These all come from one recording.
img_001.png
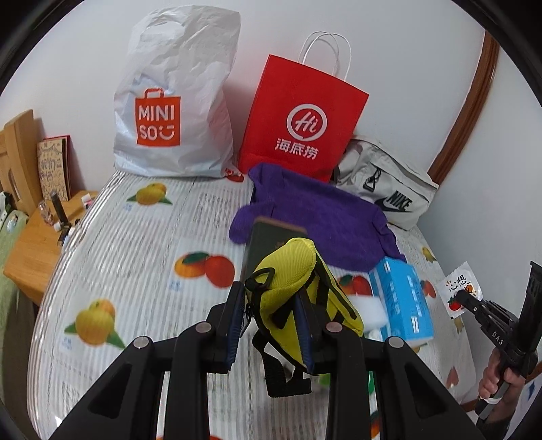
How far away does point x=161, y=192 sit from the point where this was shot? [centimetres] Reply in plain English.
34.1 cm from the camera.
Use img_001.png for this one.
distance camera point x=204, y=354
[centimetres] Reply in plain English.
6.7 cm.
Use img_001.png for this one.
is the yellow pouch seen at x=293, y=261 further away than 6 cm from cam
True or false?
true
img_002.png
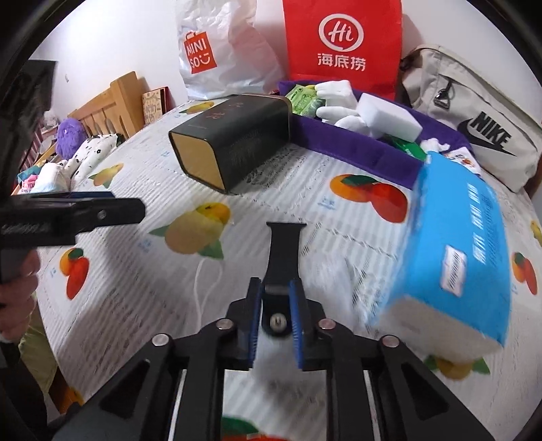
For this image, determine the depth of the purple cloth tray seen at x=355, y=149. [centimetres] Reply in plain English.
Maybe 20.4 cm.
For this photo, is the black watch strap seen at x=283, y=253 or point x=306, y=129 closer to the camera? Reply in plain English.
The black watch strap seen at x=283, y=253, by the look of it.
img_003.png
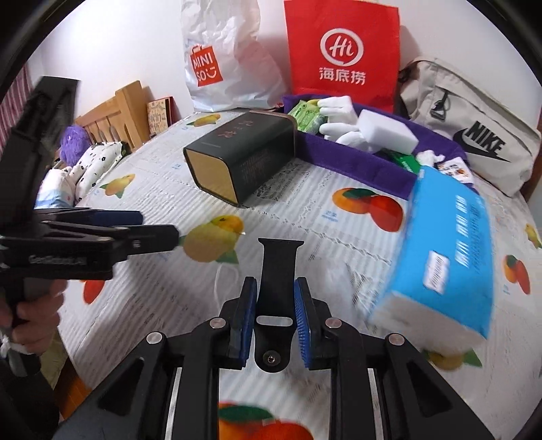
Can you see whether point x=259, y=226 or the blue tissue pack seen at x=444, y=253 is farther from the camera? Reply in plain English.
The farther one is point x=259, y=226.
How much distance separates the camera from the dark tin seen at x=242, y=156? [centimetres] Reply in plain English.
Maybe 19.0 cm.
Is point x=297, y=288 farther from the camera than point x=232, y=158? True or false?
false
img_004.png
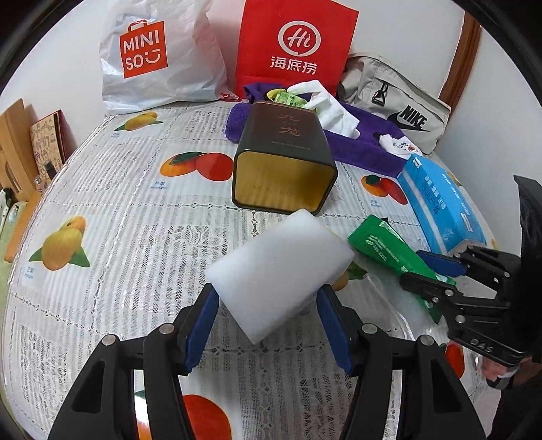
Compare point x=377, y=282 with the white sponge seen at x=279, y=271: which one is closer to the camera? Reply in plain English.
It's the white sponge seen at x=279, y=271.
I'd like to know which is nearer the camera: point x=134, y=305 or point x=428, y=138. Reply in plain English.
point x=134, y=305
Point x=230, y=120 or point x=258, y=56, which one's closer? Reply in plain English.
Point x=230, y=120 is nearer the lens.
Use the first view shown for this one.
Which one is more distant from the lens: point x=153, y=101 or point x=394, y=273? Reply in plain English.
Point x=394, y=273 lies farther out.
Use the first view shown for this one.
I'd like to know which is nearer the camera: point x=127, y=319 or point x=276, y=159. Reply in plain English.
That's point x=127, y=319.
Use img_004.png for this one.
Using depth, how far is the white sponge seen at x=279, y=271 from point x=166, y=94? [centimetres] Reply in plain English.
The distance is about 35.8 cm.
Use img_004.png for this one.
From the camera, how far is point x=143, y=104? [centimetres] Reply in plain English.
It's roughly 27.6 cm from the lens.
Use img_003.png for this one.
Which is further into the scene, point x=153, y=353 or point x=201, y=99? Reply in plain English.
It's point x=201, y=99.
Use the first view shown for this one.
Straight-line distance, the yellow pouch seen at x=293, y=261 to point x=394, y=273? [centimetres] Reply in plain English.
I'd say 27.4 cm.
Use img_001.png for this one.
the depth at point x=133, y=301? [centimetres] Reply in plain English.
20.7 cm from the camera.
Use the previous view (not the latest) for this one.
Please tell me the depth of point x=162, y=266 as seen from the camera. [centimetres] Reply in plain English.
That's 17.9 cm.
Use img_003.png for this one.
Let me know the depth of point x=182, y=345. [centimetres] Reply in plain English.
6.8 cm, roughly.
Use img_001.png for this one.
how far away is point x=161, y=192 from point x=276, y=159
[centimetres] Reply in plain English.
About 25.5 cm.
